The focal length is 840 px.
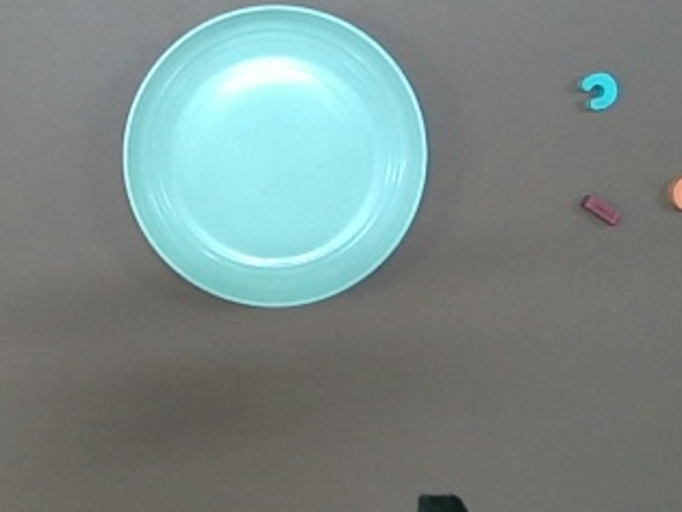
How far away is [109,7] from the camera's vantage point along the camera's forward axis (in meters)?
0.534

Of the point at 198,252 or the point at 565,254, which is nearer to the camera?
the point at 198,252

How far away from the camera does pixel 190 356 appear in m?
0.586

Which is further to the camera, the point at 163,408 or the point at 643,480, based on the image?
the point at 643,480

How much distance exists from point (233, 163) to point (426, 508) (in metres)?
0.433

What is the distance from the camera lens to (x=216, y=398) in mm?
594

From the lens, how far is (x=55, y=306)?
56.6cm

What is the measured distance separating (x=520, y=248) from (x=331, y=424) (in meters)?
0.180

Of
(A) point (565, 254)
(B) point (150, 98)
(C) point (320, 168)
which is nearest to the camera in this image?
(B) point (150, 98)

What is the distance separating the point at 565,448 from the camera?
0.636m

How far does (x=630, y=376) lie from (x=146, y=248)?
352 mm

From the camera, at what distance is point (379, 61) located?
21.32 inches

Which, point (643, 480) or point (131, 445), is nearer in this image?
point (131, 445)

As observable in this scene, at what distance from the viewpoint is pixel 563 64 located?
584 millimetres

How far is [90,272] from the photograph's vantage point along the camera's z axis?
1.855 ft

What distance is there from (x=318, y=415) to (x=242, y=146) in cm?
19.8

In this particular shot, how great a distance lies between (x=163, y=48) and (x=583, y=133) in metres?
0.290

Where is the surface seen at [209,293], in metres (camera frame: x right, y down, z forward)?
(-0.092, 0.026, 0.579)

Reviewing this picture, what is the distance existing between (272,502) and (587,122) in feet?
1.129

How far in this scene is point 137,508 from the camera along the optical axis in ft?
1.974

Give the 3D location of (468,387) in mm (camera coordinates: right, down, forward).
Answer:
(87, 91, 618)

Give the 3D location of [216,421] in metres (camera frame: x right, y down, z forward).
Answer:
(-0.089, 0.117, 0.597)

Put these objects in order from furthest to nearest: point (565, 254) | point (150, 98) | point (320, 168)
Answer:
point (565, 254) → point (320, 168) → point (150, 98)
